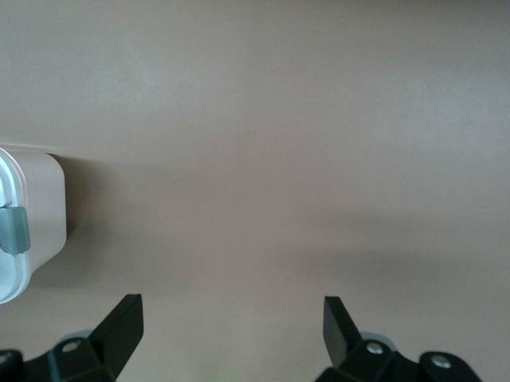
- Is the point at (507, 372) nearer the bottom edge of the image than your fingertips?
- Yes.
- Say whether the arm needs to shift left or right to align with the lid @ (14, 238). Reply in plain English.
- The side of the gripper that the lid @ (14, 238) is on is the left.
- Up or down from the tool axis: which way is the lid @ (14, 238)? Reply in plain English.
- In the end effector's frame, pointing straight at the lid @ (14, 238) requires the gripper to move down.
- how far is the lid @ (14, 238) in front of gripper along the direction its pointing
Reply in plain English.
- The approach-axis offset between the TCP and the lid @ (14, 238) is 10.2in.
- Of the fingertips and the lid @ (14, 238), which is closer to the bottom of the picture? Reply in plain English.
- The fingertips are closer to the bottom edge than the lid @ (14, 238).
